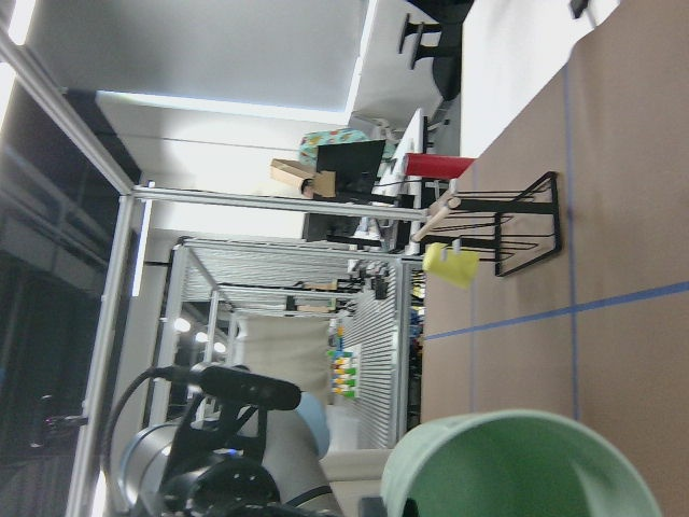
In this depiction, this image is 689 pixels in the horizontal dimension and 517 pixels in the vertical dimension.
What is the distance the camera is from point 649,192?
63.4cm

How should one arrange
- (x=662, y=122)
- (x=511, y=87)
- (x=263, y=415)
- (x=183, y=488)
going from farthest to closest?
(x=511, y=87) → (x=662, y=122) → (x=263, y=415) → (x=183, y=488)

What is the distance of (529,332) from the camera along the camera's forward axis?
0.964 metres

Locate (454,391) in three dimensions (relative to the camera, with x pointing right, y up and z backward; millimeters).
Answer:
(321, -393, -1449)

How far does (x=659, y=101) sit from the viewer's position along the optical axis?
626 mm

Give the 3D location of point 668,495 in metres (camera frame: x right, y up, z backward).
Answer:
(0.371, -0.275, -0.567)

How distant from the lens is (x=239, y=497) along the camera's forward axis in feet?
1.086

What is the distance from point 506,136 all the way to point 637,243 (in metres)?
0.570

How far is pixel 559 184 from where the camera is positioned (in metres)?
0.882

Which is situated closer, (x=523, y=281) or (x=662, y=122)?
(x=662, y=122)

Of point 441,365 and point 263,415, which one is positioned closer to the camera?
point 263,415

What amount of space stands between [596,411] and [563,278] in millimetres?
225

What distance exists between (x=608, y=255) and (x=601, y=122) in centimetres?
21.0

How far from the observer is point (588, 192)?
78.1 centimetres

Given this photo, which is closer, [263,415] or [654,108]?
[263,415]

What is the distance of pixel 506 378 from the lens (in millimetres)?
1062

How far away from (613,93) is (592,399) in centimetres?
45.2

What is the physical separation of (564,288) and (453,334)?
0.691m

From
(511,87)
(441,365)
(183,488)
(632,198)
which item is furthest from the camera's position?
(441,365)

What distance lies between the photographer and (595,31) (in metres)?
0.788

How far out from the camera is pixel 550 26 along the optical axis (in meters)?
1.228

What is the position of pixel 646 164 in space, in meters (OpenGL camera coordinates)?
(0.392, 0.120, -0.643)

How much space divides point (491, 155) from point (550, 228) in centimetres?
41.4
